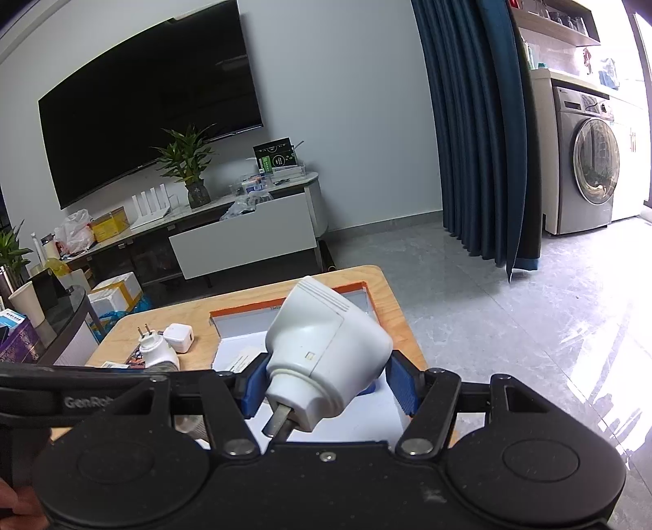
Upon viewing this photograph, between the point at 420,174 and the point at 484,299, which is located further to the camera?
the point at 420,174

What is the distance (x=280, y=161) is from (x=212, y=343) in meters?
1.216

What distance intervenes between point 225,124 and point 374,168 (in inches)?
32.73

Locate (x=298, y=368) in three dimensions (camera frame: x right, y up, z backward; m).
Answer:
(-0.011, -0.032, -0.113)

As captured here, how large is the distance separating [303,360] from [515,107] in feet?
3.610

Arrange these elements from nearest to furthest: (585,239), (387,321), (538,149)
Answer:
(387,321) < (538,149) < (585,239)

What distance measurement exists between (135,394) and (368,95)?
1664 millimetres

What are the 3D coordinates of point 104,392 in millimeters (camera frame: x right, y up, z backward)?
(-82, -40, -85)

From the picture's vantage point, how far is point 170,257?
1370mm

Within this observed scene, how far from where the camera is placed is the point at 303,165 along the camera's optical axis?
55.84 inches

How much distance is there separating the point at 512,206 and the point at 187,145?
139.5 cm

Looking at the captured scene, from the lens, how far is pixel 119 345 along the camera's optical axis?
1.580 feet

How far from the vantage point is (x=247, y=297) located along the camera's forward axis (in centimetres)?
55.1

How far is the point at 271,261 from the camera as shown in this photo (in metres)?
1.668

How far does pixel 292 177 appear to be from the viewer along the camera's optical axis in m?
1.349

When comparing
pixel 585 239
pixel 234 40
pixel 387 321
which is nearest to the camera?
pixel 387 321

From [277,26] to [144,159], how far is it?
3.277 feet

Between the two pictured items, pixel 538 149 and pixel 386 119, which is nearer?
pixel 538 149

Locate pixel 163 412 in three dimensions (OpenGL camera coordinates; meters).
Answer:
(-0.043, -0.033, -0.066)

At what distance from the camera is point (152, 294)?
4.692 ft

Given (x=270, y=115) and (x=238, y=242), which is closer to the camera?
(x=238, y=242)

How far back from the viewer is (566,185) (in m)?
1.161

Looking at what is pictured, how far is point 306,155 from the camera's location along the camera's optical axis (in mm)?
1511
